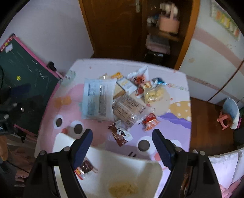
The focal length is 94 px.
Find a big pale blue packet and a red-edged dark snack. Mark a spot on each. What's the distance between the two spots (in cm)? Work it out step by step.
Big pale blue packet: pixel (98, 99), depth ~ 30.0 cm
Red-edged dark snack: pixel (84, 167), depth ~ 23.0 cm
Difference across the image ~ 22.0 cm
Depth difference = 30.0 - 23.0 = 7.0 cm
Straight-line distance = sqrt(difference across the image**2 + depth difference**2) = sqrt(22.0**2 + 7.0**2) = 23.1 cm
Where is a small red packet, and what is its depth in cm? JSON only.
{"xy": [150, 121], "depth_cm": 27.5}
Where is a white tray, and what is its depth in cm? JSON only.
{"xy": [126, 161], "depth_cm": 25.3}
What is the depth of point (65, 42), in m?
0.779
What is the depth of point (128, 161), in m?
0.253
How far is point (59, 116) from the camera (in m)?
0.342
